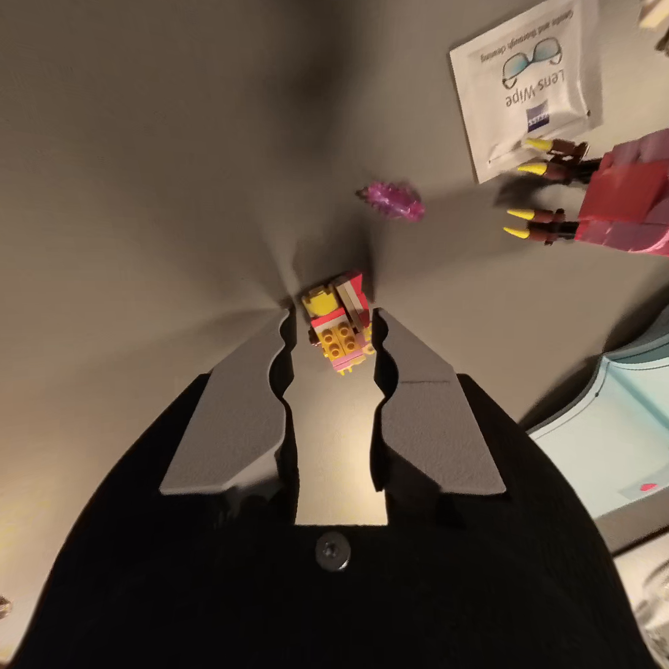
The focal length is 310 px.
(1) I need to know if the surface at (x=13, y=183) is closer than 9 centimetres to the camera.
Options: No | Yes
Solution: No
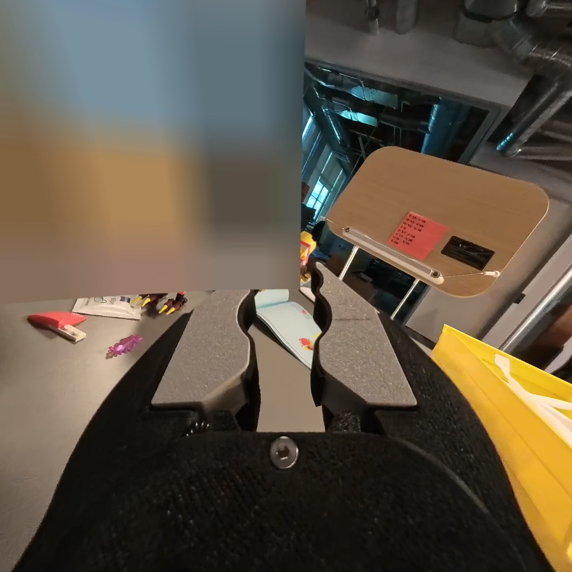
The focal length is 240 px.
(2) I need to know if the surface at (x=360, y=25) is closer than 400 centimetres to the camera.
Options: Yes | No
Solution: Yes
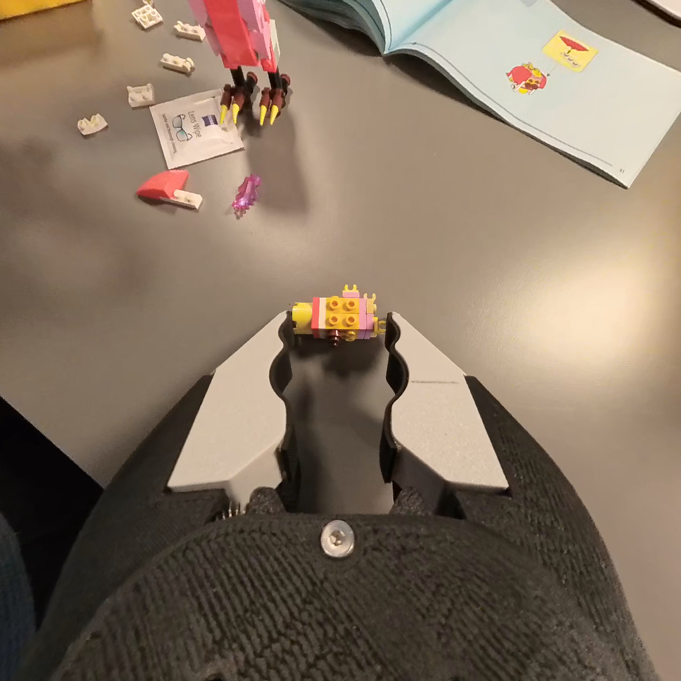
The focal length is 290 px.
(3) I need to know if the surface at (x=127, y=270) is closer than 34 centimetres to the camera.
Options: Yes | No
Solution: Yes
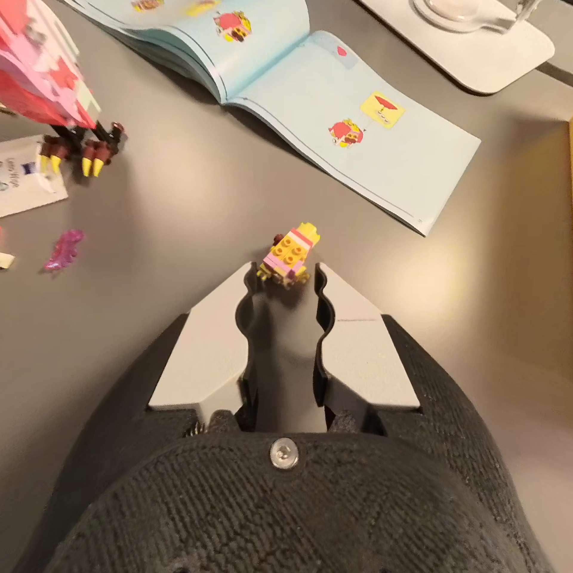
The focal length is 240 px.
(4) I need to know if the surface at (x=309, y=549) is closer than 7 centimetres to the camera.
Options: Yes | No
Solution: Yes
